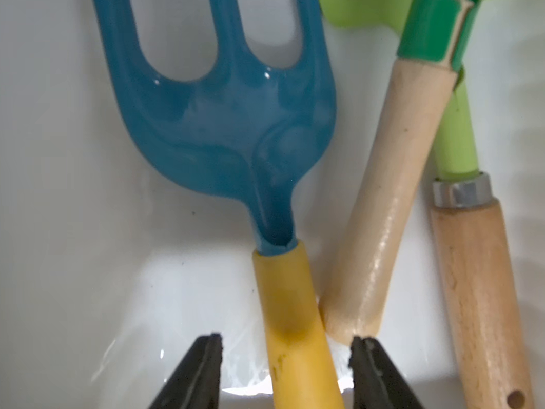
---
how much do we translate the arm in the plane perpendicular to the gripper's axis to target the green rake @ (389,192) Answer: 3.0 centimetres right and 3.4 centimetres up
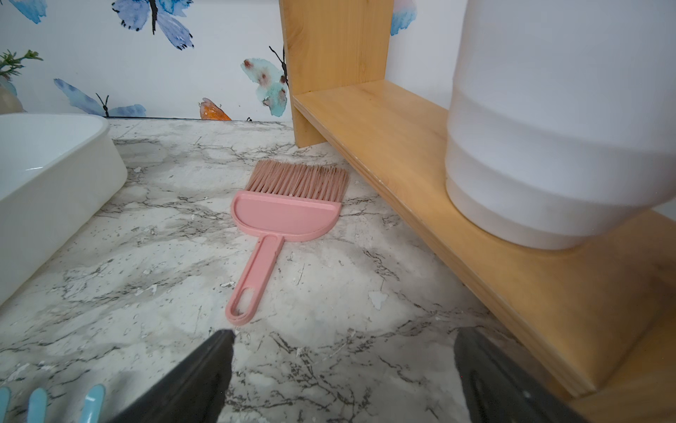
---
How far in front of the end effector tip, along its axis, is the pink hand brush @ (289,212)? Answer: 16.5 centimetres
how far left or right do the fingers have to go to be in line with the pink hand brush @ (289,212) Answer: 5.6 centimetres left
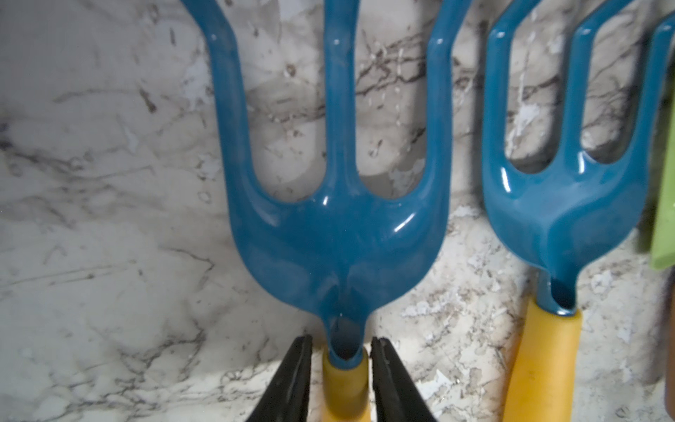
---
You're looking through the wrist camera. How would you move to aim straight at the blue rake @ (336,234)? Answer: 0.2 centimetres left and 4.8 centimetres up
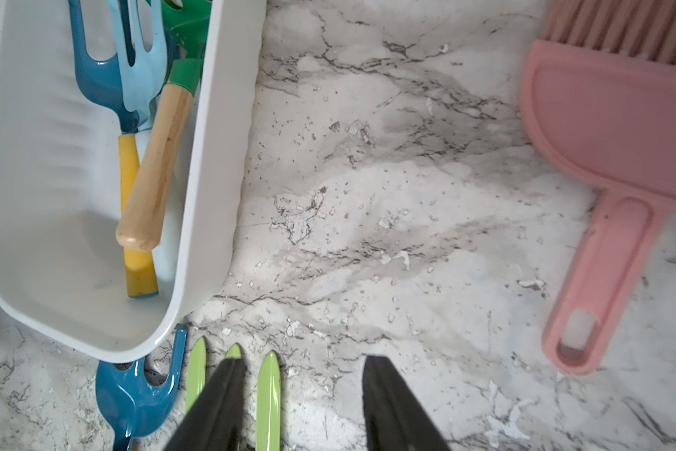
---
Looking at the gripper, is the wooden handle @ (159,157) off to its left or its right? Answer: left
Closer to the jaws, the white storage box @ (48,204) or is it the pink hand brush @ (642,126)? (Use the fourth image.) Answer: the pink hand brush
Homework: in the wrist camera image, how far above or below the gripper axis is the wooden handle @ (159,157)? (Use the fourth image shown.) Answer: 2.2 centimetres up
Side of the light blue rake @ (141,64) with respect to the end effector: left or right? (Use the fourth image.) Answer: left
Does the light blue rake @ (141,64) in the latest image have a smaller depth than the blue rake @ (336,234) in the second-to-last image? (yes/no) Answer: no
